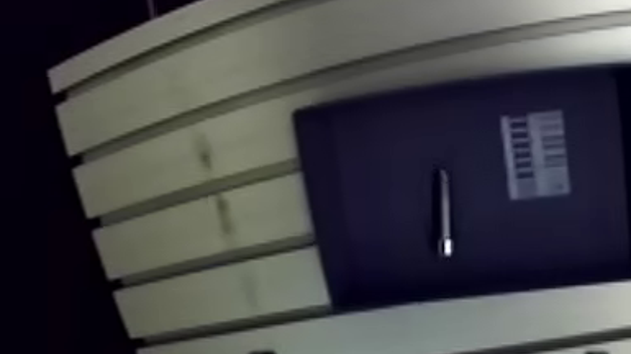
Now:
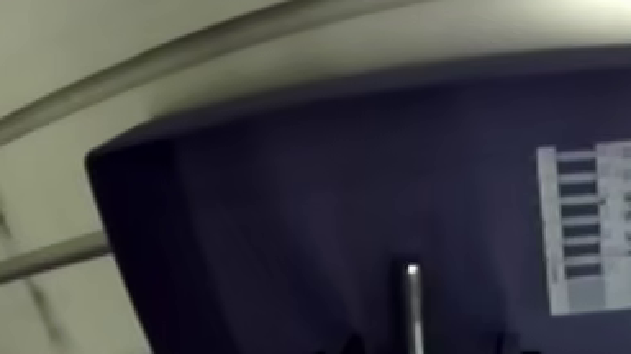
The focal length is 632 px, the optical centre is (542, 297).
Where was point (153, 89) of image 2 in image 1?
[317, 89]
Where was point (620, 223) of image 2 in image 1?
[540, 151]
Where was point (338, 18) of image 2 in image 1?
[411, 60]
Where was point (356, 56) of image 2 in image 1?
[420, 77]
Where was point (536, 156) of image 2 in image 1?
[500, 120]
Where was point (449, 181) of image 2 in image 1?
[461, 133]
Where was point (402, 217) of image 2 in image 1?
[439, 150]
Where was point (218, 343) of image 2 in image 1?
[339, 219]
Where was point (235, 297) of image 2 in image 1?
[351, 195]
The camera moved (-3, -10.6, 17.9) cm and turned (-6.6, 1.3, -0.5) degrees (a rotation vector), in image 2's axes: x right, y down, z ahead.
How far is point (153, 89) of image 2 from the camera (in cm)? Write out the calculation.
Match in image 1: (317, 89)
Lens distortion: too large to triangulate
Estimated depth: about 15.0 cm
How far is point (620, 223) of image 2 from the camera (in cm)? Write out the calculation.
Match in image 1: (540, 151)
Lens distortion: small
Corrected for the turn = (540, 151) rotated by (6.6, -1.3, 0.5) degrees = (527, 72)
Parallax in y = 72 - 223 = -151 px
Pixels from centre = 72 - 297 = -225 px
Depth = (focal length * move down - pixels from centre * move ahead) / parallax = (632 * (-10.6) - (-225) * 17.9) / (-151) = (-6699.2 - (-4027.5)) / (-151) = -2671.7 / (-151) = 17.7 cm
